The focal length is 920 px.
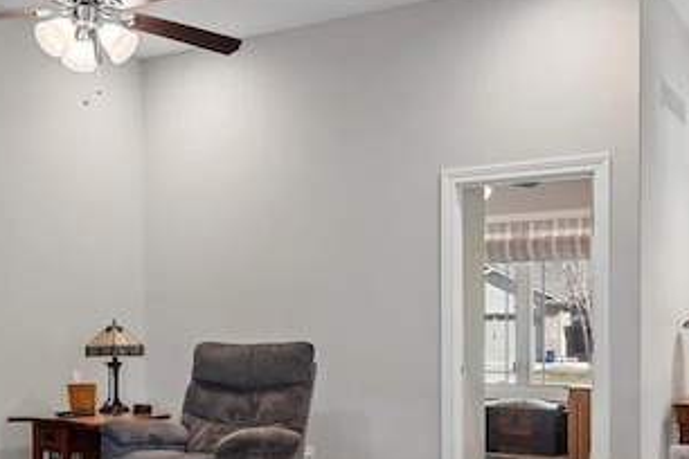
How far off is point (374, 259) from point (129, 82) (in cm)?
226

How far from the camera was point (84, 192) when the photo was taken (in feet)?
19.9

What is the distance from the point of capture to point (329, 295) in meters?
5.83

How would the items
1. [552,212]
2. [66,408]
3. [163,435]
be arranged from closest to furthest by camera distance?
1. [163,435]
2. [66,408]
3. [552,212]

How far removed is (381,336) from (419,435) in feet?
2.12

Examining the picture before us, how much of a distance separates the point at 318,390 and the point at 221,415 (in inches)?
34.9

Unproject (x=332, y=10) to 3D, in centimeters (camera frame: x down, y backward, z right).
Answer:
(-134, -580, -8)

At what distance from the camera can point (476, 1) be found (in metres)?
5.52

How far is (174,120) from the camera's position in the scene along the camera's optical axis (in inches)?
256

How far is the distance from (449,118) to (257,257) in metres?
1.56

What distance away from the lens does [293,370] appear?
497cm

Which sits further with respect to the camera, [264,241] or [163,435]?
[264,241]

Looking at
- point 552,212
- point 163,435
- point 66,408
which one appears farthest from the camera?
point 552,212

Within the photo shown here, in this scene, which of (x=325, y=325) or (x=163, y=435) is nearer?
(x=163, y=435)

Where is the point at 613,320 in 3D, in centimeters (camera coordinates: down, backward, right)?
(49, -494, 142)

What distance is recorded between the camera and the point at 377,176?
18.9 feet

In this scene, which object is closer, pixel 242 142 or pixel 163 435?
pixel 163 435

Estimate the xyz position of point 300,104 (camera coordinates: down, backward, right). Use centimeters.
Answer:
(-80, -606, -29)

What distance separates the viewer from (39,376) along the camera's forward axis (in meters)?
5.59

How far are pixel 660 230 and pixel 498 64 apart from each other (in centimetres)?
134

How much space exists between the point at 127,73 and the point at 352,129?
179cm

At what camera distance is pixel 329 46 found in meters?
5.99

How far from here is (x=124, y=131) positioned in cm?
646
